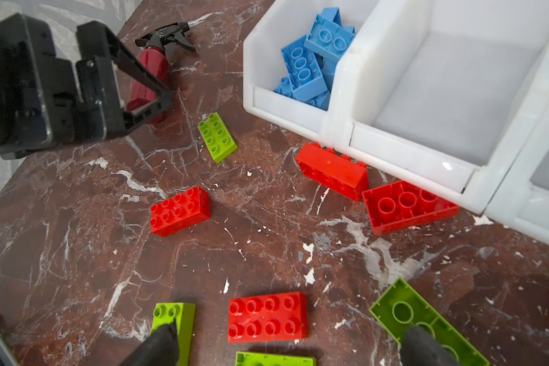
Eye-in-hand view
After mirroring the image left-to-right, would the blue brick located at (328, 39) sit to the right or left of the lime green studded plastic brick located at (215, 134)?
Left.
From the wrist camera's view, if the gripper slides right, is it moving toward or away from the lime green studded plastic brick located at (215, 134)?
Away from.
If the blue brick located at (328, 39) were slid right in the camera's view with the gripper held still, would the two get closer?
No.
